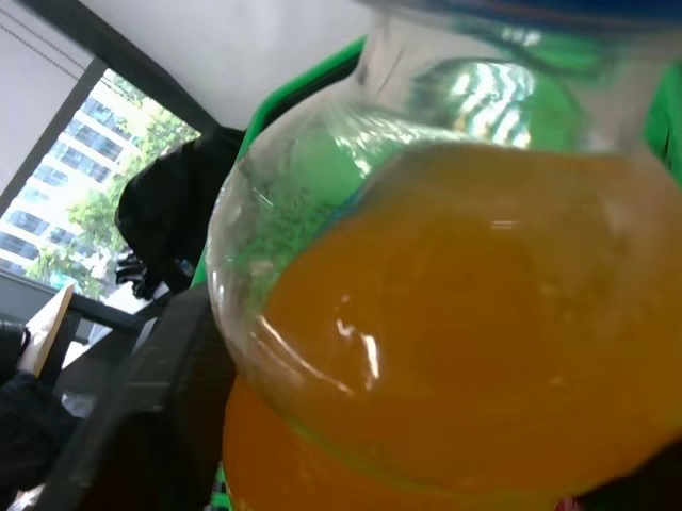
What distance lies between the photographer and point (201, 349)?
0.210ft

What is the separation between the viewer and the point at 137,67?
3.305 feet

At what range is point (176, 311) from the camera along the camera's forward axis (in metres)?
0.068

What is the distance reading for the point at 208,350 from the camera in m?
0.065

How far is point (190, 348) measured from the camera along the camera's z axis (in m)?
0.063
